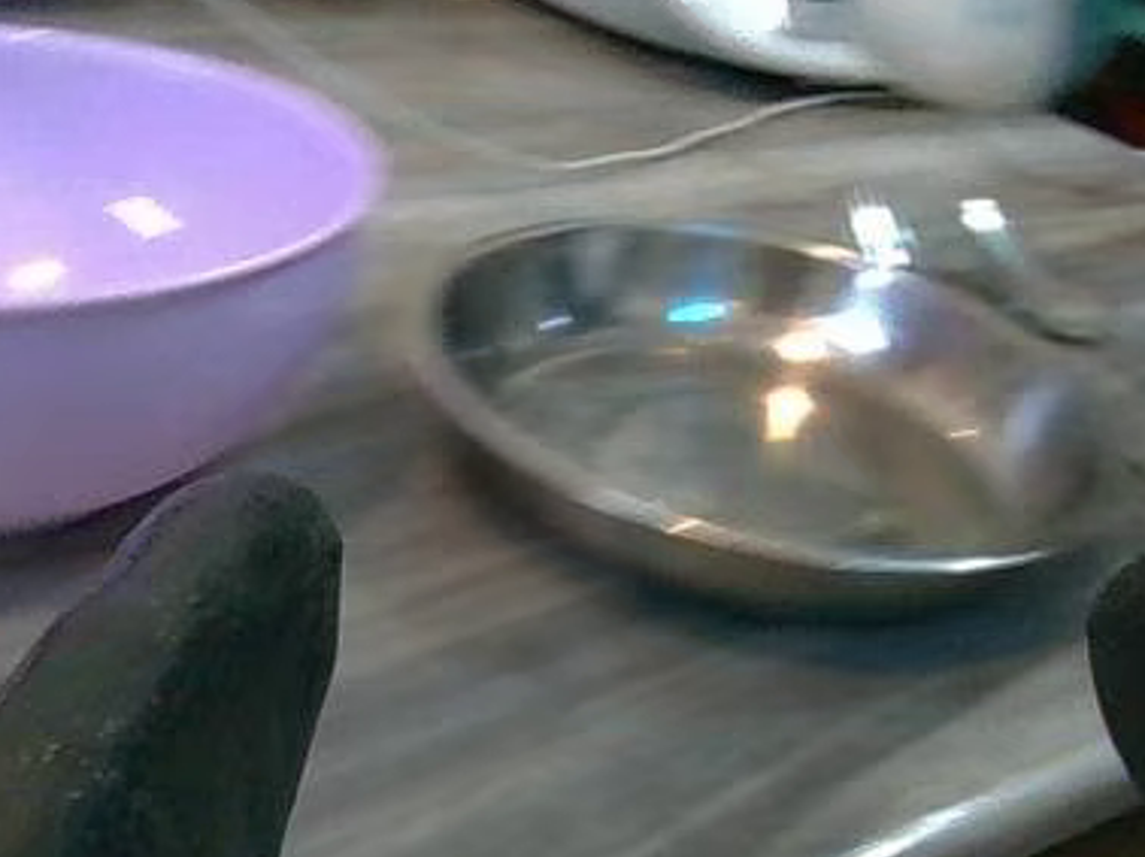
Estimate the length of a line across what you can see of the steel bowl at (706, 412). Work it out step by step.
Physical size ~ 15.2 cm
Edges: (415, 363), (1098, 480)
Apparent size = sqrt((1098 - 415)**2 + (480 - 363)**2) = 693 px
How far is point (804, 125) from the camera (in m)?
0.596
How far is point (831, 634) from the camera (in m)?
0.249
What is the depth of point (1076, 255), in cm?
49.4
